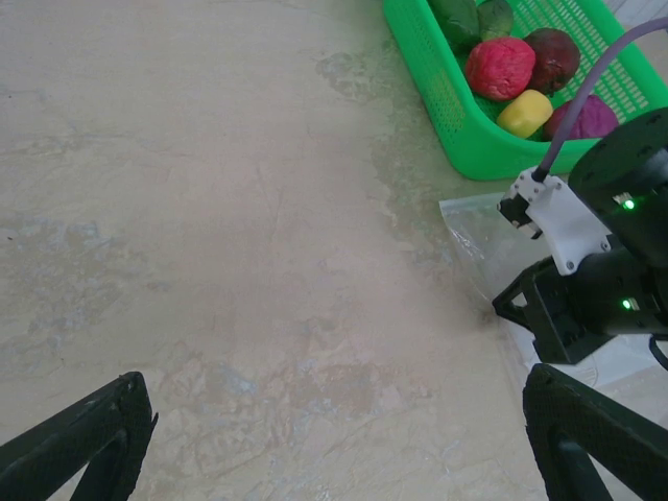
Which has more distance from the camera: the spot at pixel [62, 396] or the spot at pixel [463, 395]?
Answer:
spot at pixel [463, 395]
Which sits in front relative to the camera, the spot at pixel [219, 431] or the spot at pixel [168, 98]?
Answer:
spot at pixel [219, 431]
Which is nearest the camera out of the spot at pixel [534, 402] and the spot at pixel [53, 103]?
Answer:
spot at pixel [534, 402]
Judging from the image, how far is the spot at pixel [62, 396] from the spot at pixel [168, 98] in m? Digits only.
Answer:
0.289
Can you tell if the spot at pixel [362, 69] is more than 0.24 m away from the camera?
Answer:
Yep
